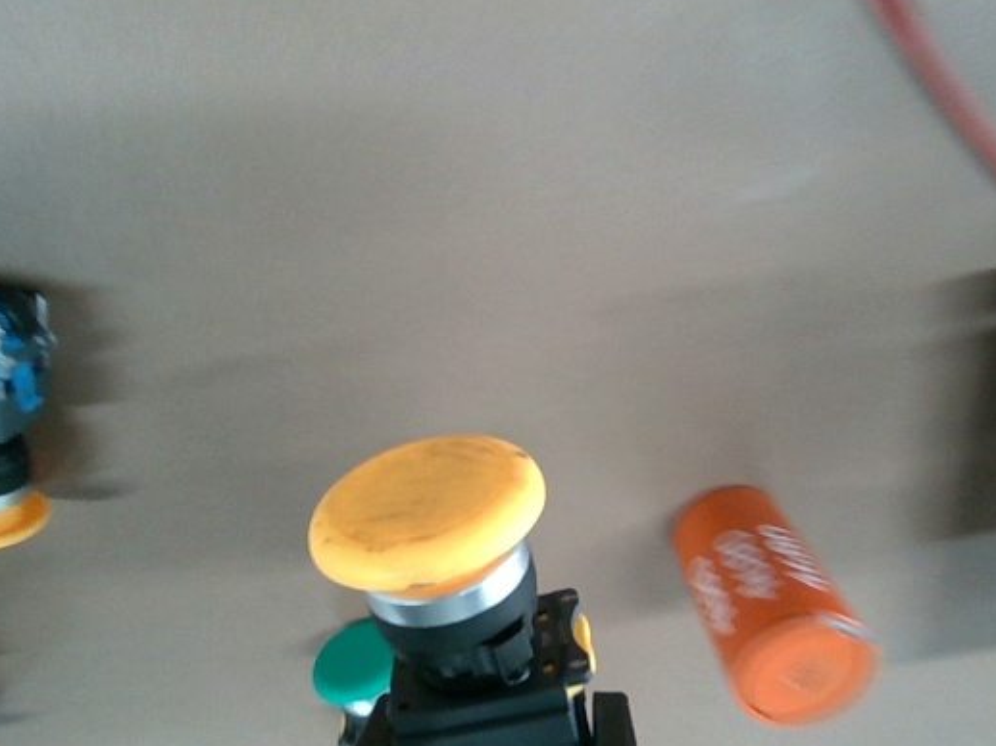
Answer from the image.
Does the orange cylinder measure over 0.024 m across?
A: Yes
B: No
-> A
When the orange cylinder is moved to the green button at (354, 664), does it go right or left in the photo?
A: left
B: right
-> A
